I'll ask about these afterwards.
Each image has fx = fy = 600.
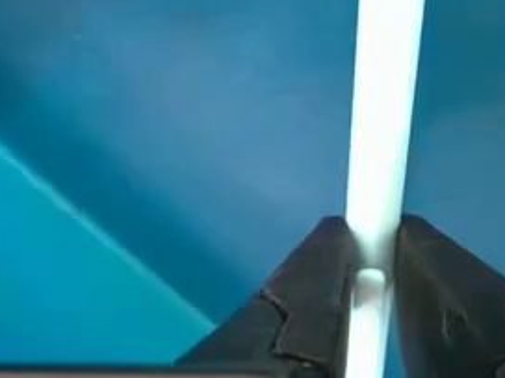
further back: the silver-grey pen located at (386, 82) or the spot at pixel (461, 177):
the spot at pixel (461, 177)
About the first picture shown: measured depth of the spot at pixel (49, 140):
15.8 centimeters
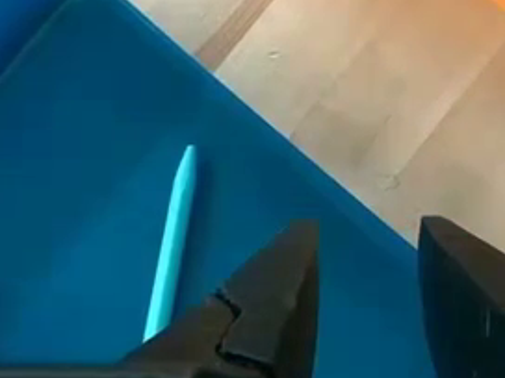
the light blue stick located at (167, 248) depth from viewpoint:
25.0 centimeters
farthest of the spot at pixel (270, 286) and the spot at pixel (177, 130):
the spot at pixel (177, 130)
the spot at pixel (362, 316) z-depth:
23.3 centimeters
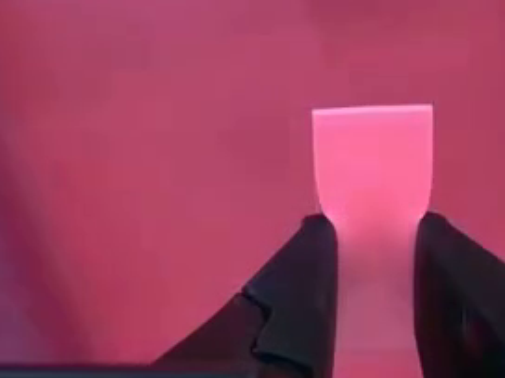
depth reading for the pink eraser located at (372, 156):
10.2 centimeters
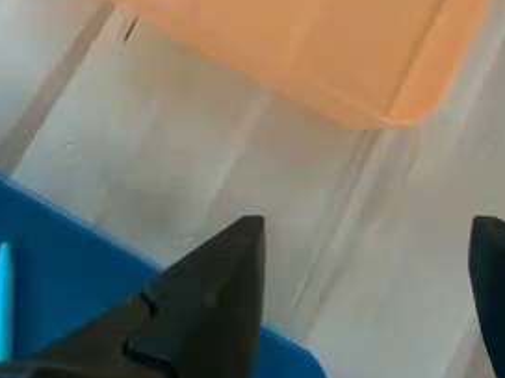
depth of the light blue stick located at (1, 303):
28.1 centimeters
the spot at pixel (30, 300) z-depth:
28.7 centimeters
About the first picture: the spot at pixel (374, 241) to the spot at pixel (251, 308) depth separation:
2.9 centimeters
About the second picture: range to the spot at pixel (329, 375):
23.5 centimeters
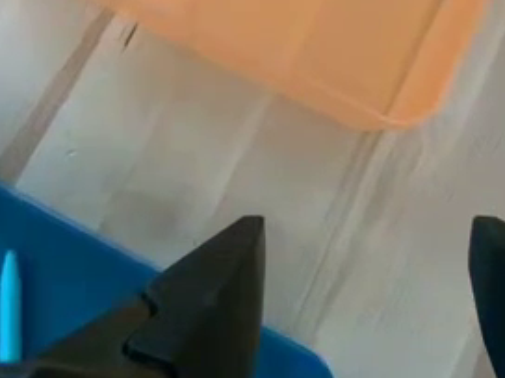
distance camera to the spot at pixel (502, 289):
8.9 centimeters
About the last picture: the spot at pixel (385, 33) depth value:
29.6 centimeters
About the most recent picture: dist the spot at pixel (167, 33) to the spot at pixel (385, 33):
10.8 centimeters
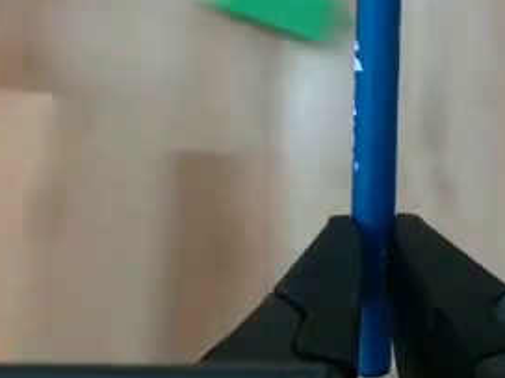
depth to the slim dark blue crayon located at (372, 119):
9.3 centimeters
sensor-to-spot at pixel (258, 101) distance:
23.0 centimeters
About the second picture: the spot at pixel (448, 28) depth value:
23.2 centimeters
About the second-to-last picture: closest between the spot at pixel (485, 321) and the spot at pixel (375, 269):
the spot at pixel (485, 321)
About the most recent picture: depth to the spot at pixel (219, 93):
23.1 centimeters
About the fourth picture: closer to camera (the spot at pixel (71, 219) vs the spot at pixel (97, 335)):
the spot at pixel (97, 335)
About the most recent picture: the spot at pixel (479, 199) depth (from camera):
22.2 centimeters
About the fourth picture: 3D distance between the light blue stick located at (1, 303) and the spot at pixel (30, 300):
1.2 centimeters
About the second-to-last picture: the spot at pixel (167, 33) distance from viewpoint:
29.3 centimeters
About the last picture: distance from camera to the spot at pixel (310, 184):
22.5 centimeters
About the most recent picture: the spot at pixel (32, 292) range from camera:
22.3 centimeters
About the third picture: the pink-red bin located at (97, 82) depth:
17.4 centimeters
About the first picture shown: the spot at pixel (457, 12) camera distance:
12.2 centimeters
